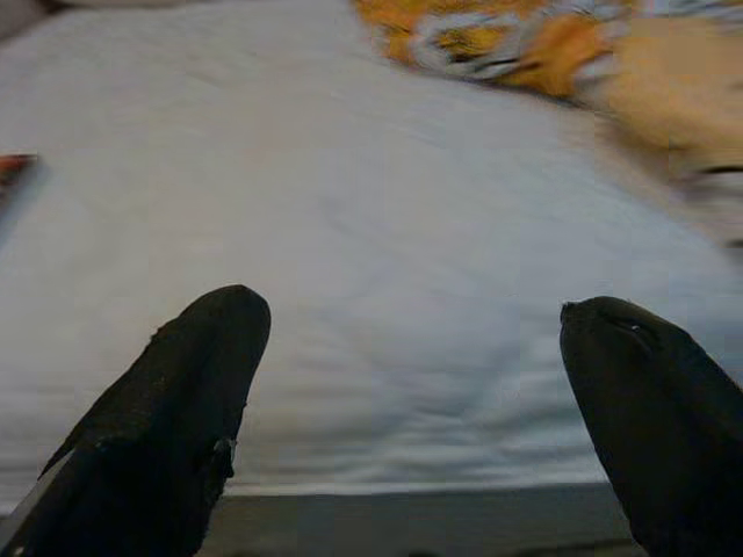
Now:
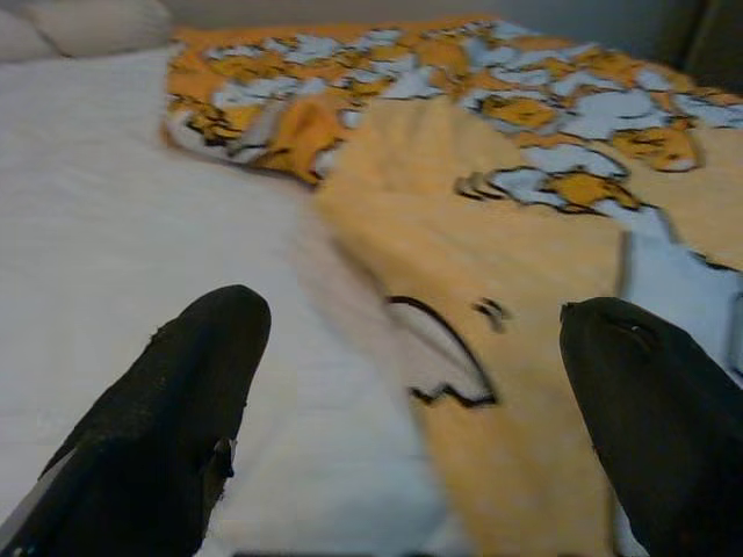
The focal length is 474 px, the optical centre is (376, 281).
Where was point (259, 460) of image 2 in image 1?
[612, 288]
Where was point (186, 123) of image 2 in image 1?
[429, 42]
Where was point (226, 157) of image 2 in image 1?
[470, 73]
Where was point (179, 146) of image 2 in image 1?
[416, 66]
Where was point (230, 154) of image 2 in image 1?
[476, 70]
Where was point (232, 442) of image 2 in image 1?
on the gripper
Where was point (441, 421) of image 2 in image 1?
out of view
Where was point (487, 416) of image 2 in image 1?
out of view
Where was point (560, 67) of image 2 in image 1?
out of view
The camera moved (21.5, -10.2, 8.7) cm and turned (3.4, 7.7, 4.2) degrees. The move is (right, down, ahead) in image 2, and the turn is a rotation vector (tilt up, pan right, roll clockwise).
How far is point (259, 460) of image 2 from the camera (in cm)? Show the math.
Match in image 1: (612, 288)
Lens distortion: small
Without the rotation = (612, 288) rotated by (-3.4, -7.7, -4.2) degrees = (538, 301)
Shift in x = 538 - 259 = 279 px
Pixels from centre = 538 - 376 = 162 px
Depth = (focal length * move right - pixels from centre * move ahead) / shift = (474 * 21.5 - 162 * 8.7) / 279 = (10191 - 1409.4) / 279 = 8781.6 / 279 = 31.5 cm
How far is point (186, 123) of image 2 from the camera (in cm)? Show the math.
Match in image 1: (429, 42)
Lens distortion: small
Without the rotation = (429, 42) rotated by (-3.4, -7.7, -4.2) degrees = (348, 76)
Shift in x = 348 - 186 = 162 px
Pixels from centre = 348 - 376 = -28 px
Depth = (focal length * move right - pixels from centre * move ahead) / shift = (474 * 21.5 - (-28) * 8.7) / 162 = (10191 - (-243.6)) / 162 = 10434.6 / 162 = 64.4 cm
